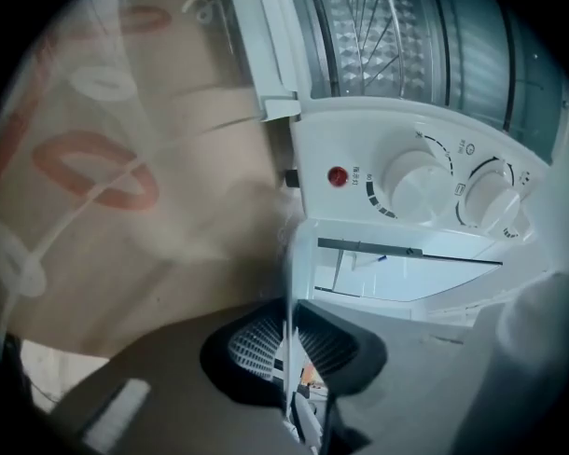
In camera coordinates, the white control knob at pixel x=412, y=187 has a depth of 5 cm.
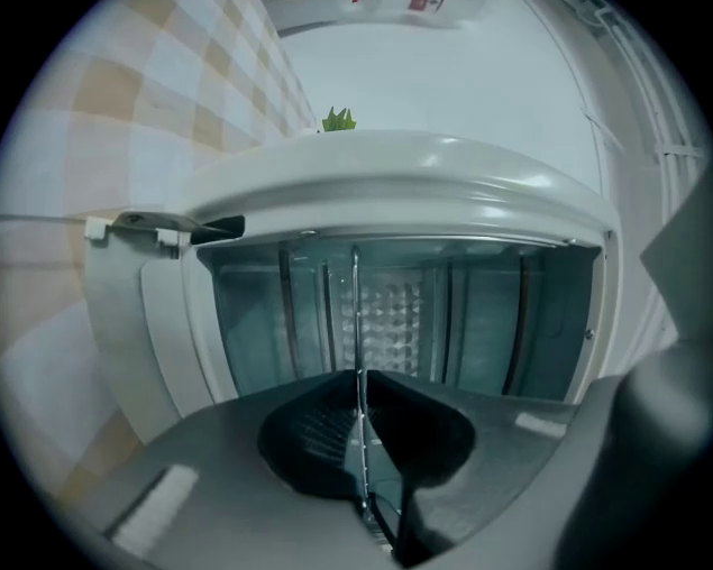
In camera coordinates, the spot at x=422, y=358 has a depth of 29 cm.
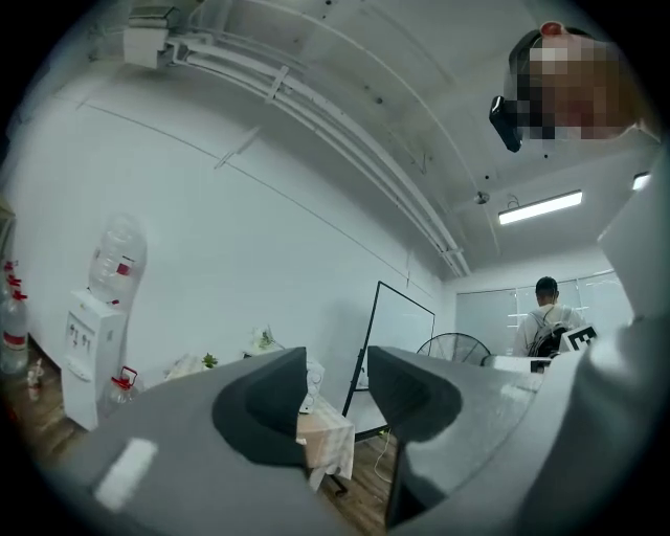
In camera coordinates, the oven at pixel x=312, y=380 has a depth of 66 cm.
